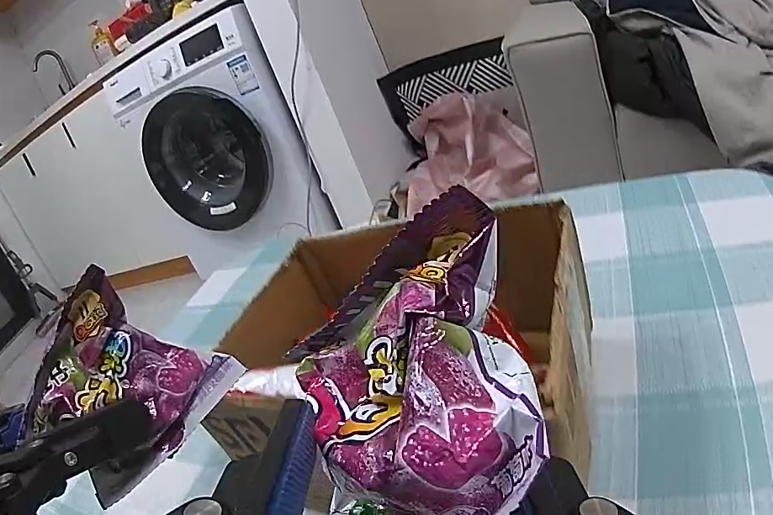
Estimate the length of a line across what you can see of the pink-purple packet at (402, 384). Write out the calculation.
Physical size ≈ 5.6 cm
Edge pixels: (304, 391), (532, 377)
Apparent size = √((532 − 304)² + (391 − 377)²) = 228 px
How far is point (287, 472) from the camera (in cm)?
9.3
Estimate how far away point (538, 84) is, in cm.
109.4
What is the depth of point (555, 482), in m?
0.091
